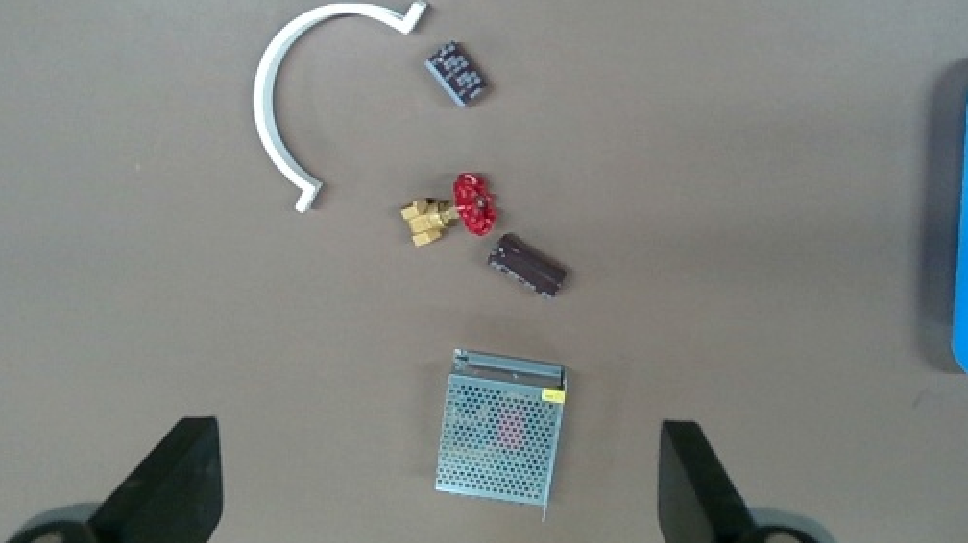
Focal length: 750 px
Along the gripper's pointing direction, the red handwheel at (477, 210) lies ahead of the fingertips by 427mm.
